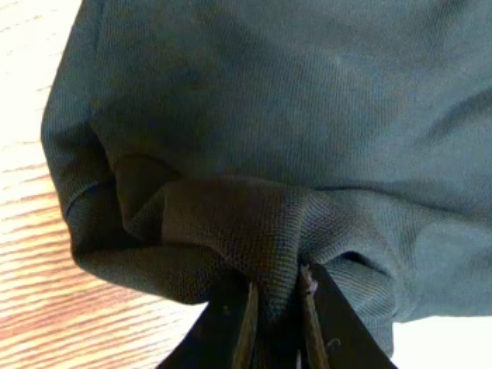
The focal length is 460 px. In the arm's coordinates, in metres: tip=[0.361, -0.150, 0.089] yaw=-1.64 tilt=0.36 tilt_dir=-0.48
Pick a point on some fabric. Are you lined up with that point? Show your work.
Fabric: at (392, 90)
Spot straight below the gripper: (279, 281)
Offset right in the picture ≈ 0.060 m
Offset up in the picture ≈ 0.034 m
Picture right, in the arm's axes = (cos(yaw), sin(yaw)) = (cos(-1.64), sin(-1.64)) = (-0.069, -0.998)
Picture up, in the arm's axes = (-sin(yaw), cos(yaw)) = (0.998, -0.069)
Move = offset right * picture right + offset up * picture up = 0.060 * (-0.069, -0.998) + 0.034 * (0.998, -0.069) = (0.030, -0.062) m
New position = tip + move = (0.361, -0.150) + (0.030, -0.062) = (0.391, -0.212) m
Length of the move = sqrt(0.030^2 + (-0.062)^2) = 0.069 m
Lined up (within 0.02 m)? 0.069 >= 0.02, so no
